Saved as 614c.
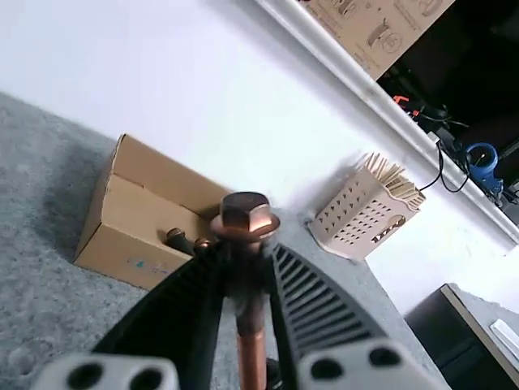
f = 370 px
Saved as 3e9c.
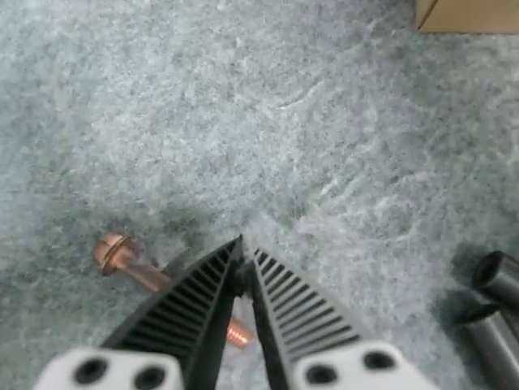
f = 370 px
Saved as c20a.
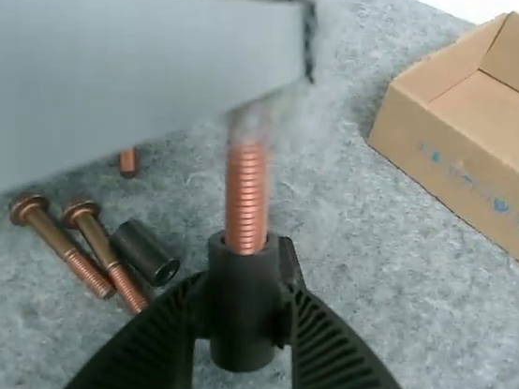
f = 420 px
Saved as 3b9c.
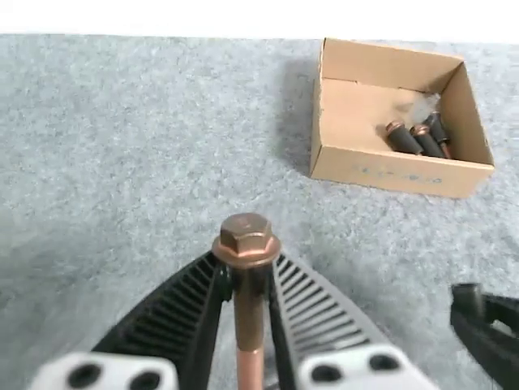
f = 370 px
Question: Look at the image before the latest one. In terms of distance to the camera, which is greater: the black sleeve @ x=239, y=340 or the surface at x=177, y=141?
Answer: surface at x=177, y=141

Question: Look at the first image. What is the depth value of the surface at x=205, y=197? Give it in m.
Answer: 0.458

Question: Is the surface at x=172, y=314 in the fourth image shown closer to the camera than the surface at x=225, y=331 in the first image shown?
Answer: yep

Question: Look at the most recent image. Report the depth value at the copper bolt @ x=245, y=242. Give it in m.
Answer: 0.109

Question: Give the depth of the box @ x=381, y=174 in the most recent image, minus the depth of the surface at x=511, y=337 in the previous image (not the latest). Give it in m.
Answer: 0.121

